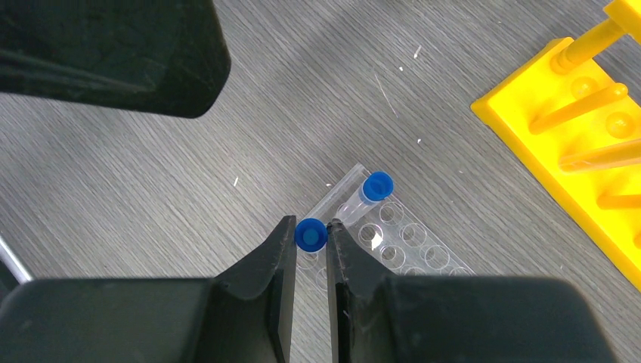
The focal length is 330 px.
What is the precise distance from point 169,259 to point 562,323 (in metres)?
0.256

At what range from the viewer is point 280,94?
0.248 meters

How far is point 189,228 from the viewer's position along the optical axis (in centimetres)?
24.6

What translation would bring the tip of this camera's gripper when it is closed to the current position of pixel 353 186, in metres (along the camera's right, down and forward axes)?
(0.029, -0.017, 0.081)

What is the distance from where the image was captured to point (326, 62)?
247 mm

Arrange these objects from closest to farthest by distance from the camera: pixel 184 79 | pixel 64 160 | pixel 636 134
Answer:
pixel 184 79, pixel 636 134, pixel 64 160

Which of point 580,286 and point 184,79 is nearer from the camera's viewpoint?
point 184,79

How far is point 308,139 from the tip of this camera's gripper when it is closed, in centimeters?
10.8

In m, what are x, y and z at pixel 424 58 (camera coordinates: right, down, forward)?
(0.080, -0.094, 0.241)

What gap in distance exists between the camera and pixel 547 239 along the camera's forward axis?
0.223 m

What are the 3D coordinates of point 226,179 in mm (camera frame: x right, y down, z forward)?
(-68, -4, 247)

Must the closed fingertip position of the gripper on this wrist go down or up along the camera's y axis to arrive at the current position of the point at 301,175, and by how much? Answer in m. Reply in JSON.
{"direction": "up", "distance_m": 0.026}

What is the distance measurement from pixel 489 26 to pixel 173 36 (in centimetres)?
26.2

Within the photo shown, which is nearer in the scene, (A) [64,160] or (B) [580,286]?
(B) [580,286]

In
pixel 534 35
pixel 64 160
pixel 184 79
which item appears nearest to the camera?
pixel 184 79

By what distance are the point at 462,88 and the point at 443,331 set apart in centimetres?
24.2

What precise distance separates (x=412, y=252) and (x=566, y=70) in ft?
0.513

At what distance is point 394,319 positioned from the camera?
0.117 ft

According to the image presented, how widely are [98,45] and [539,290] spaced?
5.9 centimetres

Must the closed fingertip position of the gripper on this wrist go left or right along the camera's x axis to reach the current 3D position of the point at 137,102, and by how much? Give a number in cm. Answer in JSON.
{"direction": "left", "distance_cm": 2.4}

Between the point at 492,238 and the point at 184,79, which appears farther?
the point at 492,238

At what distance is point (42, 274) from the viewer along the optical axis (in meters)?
0.254

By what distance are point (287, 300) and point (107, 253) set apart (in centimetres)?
22.0

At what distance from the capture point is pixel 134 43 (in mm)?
44

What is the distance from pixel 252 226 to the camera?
0.794 feet

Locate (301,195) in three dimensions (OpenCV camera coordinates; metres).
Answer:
(-0.011, 0.007, 0.241)

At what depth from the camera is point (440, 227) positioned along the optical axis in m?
0.230
